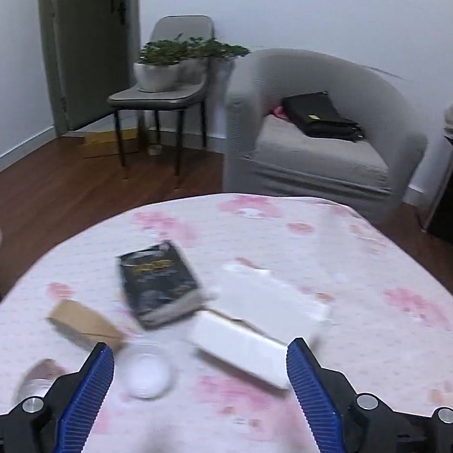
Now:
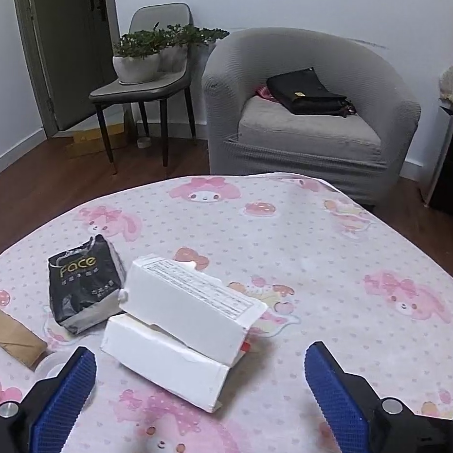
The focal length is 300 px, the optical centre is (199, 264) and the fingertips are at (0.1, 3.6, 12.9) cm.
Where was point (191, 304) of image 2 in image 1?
[277, 303]
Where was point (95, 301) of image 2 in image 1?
[173, 299]
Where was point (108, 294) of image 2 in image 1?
[186, 293]
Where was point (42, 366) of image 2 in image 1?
[120, 357]
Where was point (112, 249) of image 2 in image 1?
[181, 253]
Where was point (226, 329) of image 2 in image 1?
[305, 323]
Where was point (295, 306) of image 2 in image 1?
[334, 311]
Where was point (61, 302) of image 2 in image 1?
[138, 298]
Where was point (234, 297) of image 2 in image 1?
[305, 299]
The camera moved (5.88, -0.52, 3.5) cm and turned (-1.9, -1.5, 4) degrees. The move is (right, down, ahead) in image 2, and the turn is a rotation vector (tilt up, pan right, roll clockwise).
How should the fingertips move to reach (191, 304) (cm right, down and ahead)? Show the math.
Match in image 1: (277, 303)
Lens distortion: small
Corrected for the turn = (277, 303) rotated by (1.9, 1.5, -4) degrees = (287, 287)
Parallax in x = 287 - 191 = 96 px
Pixels from centre = 287 - 199 = 88 px
Depth = (focal length * move right - pixels from centre * move ahead) / parallax = (300 * 5.88 - 88 * 3.5) / 96 = (1764 - 308) / 96 = 1456 / 96 = 15.2 cm
Right of the camera = (x - centre x) * depth / focal length = (191 - 199) * 15.2 / 300 = -0.4 cm
Down from the camera = (y - centre y) * depth / focal length = (304 - 264) * 15.2 / 300 = 2.0 cm
From the fingertips = (right, down, depth) - fingertips = (-0.4, 2.0, 15.2) - (0.1, 3.6, 12.9) = (-0.5, -1.6, 2.3) cm
Between the fingers? no
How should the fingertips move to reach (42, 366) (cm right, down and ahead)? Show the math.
Match in image 1: (120, 357)
Lens distortion: too large to triangulate
Depth by eye ≈ 17.1 cm
Right of the camera ≈ -10.5 cm
Down from the camera ≈ 6.8 cm
From the fingertips = (right, down, depth) - fingertips = (-10.5, 6.8, 17.1) - (0.1, 3.6, 12.9) = (-10.6, 3.2, 4.2) cm
Between the fingers? no
